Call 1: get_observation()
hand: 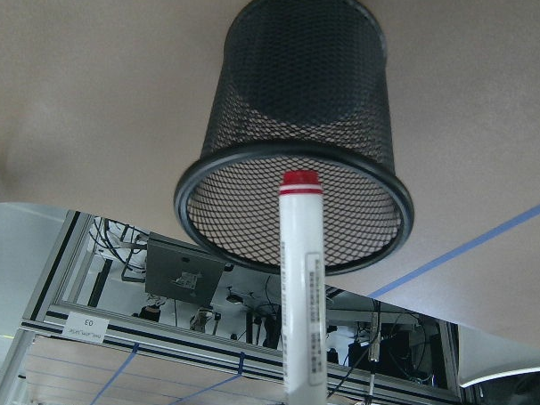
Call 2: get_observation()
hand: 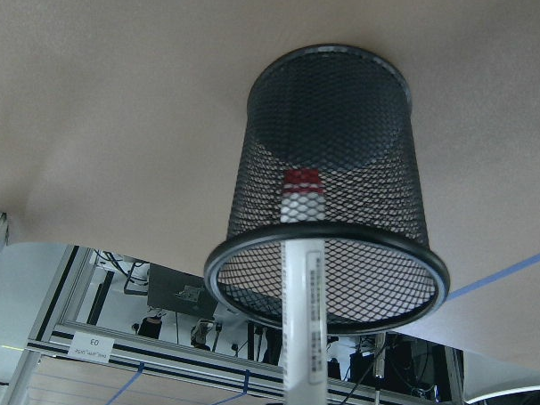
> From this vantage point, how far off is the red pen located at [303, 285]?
14.3 centimeters
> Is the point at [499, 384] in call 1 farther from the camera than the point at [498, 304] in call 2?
yes
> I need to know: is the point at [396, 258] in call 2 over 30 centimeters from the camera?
no
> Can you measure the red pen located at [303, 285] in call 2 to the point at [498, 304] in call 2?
34.2 centimeters
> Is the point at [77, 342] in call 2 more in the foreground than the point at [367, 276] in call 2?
no
